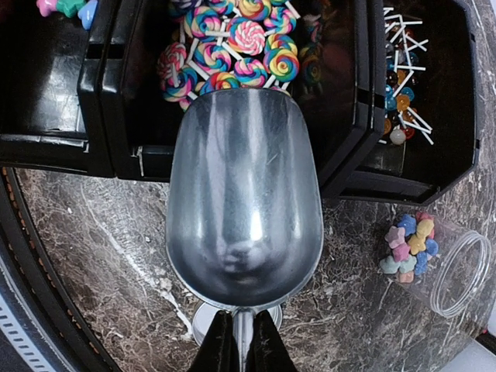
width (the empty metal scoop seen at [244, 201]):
2 in
